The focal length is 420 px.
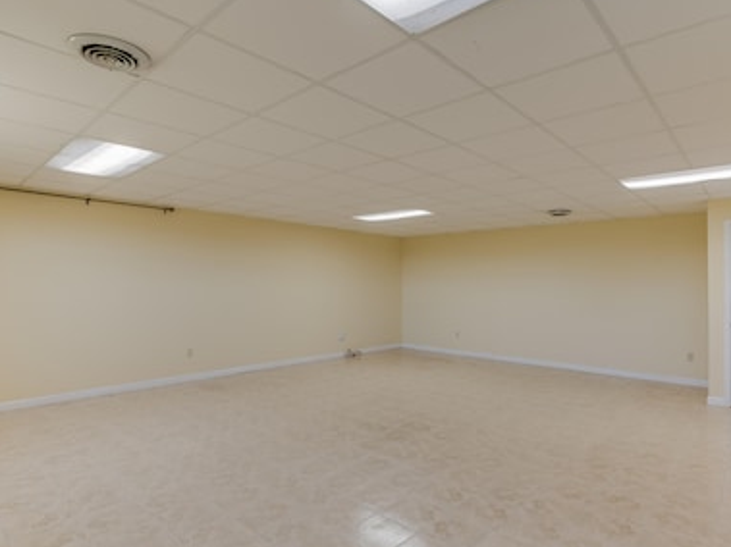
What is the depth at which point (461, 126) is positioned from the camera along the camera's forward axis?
280 cm

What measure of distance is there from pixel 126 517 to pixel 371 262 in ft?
22.1

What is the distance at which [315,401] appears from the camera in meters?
5.29

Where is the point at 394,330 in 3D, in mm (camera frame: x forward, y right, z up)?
(9382, 738, -1340)

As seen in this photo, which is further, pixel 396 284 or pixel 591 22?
pixel 396 284

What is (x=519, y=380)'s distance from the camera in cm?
620

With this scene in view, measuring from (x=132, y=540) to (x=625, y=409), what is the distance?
4.94m

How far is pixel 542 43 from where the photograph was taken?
1.83m

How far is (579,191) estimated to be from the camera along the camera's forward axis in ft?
14.9

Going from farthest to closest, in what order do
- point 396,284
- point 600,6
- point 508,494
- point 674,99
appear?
point 396,284
point 508,494
point 674,99
point 600,6

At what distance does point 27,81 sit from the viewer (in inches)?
98.4

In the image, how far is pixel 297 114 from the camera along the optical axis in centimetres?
274

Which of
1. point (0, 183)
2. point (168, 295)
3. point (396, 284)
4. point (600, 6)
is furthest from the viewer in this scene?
point (396, 284)

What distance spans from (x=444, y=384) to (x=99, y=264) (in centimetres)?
495

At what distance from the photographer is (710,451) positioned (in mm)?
3390

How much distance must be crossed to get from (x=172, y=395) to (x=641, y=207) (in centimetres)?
665

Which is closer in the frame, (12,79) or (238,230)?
(12,79)

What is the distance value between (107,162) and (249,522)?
3414 millimetres

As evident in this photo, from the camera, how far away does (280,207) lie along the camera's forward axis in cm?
600

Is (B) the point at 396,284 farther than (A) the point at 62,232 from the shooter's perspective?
Yes

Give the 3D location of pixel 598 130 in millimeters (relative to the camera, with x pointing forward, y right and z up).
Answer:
(2782, 1604, 957)

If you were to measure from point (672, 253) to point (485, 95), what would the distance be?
5.30 meters

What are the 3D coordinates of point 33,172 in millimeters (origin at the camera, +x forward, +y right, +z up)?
(4508, -3204, 957)
